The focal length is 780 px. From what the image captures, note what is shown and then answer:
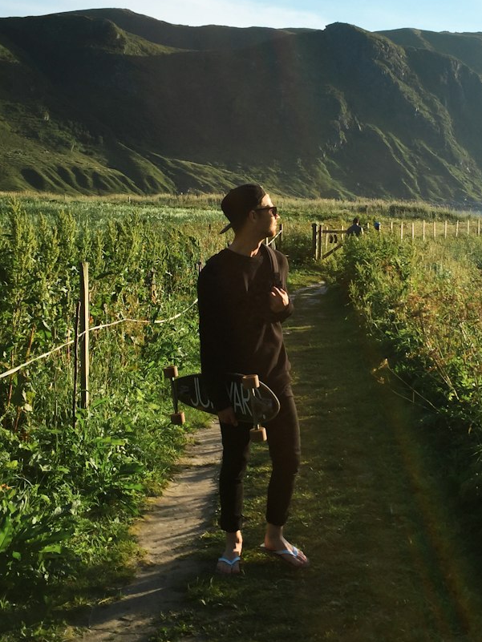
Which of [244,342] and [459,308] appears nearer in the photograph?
[244,342]

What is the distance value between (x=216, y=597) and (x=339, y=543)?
1021 mm

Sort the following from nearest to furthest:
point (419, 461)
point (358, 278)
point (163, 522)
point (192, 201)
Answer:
point (163, 522) → point (419, 461) → point (358, 278) → point (192, 201)

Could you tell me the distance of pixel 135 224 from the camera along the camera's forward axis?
416 inches

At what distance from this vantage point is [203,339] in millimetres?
4241

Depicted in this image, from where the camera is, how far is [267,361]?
426 cm

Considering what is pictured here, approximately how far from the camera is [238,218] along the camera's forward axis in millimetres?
4156

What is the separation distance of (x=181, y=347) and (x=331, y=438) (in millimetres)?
3084

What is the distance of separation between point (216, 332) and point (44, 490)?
5.79 ft

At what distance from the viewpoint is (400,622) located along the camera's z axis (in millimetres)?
3972

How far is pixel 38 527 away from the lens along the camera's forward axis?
4.45 metres

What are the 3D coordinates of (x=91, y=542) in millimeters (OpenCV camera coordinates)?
(-889, 1318, 4828)

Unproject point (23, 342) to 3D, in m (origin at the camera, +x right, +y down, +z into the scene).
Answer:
(-1.75, 0.17, 6.51)

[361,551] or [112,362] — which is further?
[112,362]

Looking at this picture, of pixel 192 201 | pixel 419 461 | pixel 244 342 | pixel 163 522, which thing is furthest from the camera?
pixel 192 201

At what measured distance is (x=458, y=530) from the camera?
5065 millimetres

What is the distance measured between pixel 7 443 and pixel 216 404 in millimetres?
1950

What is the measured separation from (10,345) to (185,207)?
55581 mm

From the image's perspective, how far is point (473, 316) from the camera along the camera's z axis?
8.49m

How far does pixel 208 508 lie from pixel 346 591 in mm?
1587

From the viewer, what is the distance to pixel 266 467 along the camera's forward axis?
6526 millimetres

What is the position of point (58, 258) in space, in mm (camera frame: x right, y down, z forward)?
(-1838, -638, 8089)

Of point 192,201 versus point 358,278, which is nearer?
point 358,278
